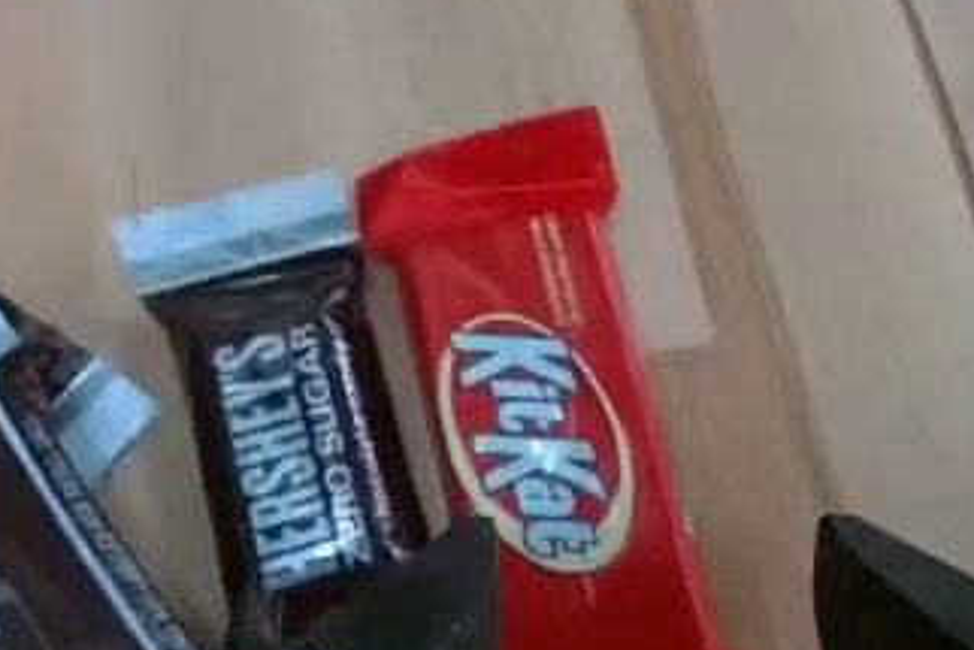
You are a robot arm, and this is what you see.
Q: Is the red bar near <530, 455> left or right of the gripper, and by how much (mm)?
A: left 18 millimeters
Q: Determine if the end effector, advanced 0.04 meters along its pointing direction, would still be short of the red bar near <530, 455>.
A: no
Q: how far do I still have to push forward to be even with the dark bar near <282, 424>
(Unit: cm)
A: 2.5 centimeters
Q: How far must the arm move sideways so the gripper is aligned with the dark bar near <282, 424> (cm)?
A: left 5.1 centimeters
